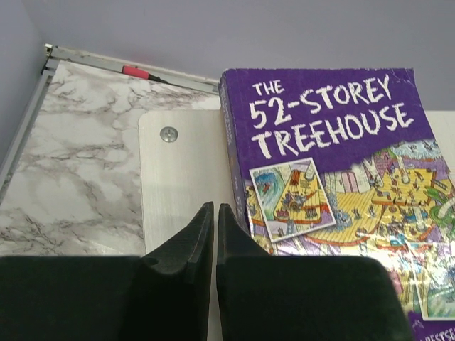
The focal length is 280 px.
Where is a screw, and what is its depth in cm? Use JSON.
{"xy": [168, 132], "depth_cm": 18.9}
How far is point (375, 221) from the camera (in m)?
0.154
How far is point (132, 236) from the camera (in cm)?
48.8
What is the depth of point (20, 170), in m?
0.479
